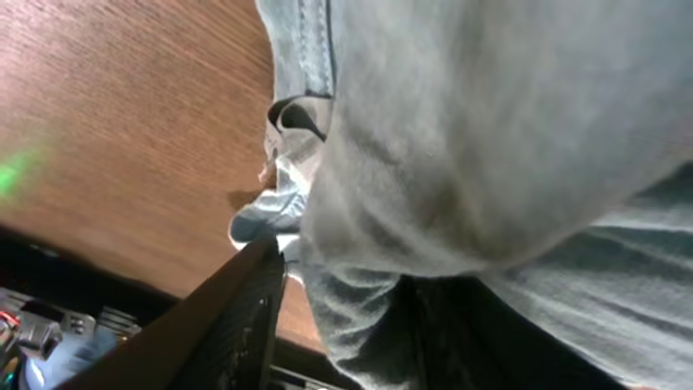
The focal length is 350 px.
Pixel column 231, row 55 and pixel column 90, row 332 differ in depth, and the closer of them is pixel column 231, row 55.
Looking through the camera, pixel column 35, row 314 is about 222 mm away.
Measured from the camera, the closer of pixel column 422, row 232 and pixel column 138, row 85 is pixel column 422, row 232.
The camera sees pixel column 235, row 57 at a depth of 103 mm.
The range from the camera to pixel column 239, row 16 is 94 mm.
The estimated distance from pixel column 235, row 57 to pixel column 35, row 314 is 234 mm.
